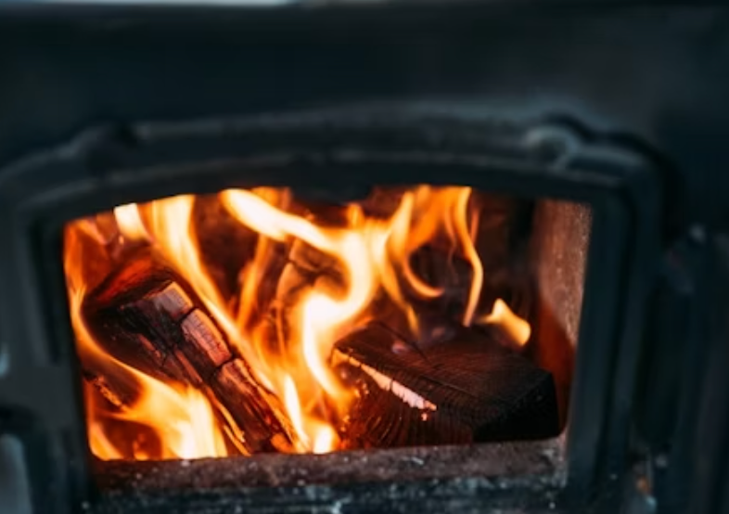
In terms of depth, which comes first from the camera: the surface at column 670, row 295 or the stove door opening?
surface at column 670, row 295
In terms of depth, which comes first from the camera: the surface at column 143, row 243 or the surface at column 576, row 25?
surface at column 576, row 25
Report the point-to-point distance between the split firewood log @ column 441, row 391 and the stove door opening @ column 324, row 322. Use cm. Round it. Leave out the unit.
8
distance from camera to the split firewood log @ column 441, row 391? Use cm. Round it. Leave out the unit.
83
